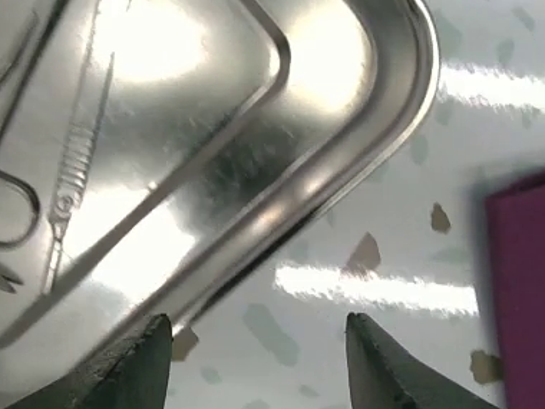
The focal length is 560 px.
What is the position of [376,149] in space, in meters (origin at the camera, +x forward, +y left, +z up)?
(0.162, -0.030, 0.016)

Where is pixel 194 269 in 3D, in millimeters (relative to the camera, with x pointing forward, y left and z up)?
(217, 30, -25)

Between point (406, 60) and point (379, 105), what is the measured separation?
0.02 m

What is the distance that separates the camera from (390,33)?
0.632ft

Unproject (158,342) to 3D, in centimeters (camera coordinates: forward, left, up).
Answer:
(13.0, 2.7, -3.2)

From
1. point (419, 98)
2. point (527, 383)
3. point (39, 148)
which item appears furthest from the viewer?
point (527, 383)

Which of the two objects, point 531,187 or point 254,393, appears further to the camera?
point 254,393

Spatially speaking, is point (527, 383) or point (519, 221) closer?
point (519, 221)

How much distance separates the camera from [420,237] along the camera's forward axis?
21.5 cm

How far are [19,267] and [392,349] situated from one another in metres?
0.16

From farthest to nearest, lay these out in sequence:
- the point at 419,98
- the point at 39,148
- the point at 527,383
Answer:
the point at 527,383 > the point at 39,148 > the point at 419,98

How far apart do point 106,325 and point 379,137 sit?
5.19 inches

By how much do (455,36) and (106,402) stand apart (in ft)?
0.55

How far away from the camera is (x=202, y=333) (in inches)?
8.84

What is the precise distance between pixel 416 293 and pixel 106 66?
14.4 cm

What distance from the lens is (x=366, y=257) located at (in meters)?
0.22

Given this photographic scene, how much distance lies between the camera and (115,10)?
0.633 ft

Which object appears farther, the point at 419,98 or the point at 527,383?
the point at 527,383

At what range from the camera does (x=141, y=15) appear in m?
0.19

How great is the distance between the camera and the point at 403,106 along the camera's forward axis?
0.541ft

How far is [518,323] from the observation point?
222 millimetres

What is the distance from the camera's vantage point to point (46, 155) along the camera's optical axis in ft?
0.67

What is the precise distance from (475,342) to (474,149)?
0.264 ft
